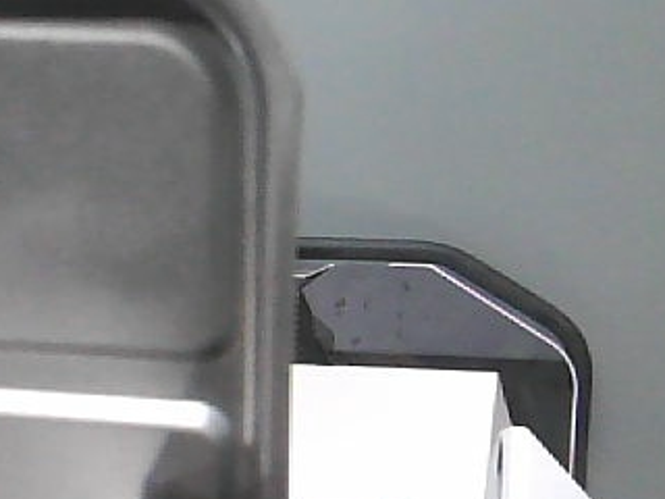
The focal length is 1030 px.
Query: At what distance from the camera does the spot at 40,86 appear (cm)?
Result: about 11.6 centimeters
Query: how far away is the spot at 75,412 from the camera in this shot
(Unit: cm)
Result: about 13.1 centimeters
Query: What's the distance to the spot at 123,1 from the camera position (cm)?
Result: about 11.3 centimeters
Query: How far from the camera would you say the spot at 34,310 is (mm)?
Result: about 125 millimeters
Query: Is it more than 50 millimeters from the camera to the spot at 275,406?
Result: yes
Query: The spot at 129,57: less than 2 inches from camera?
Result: no
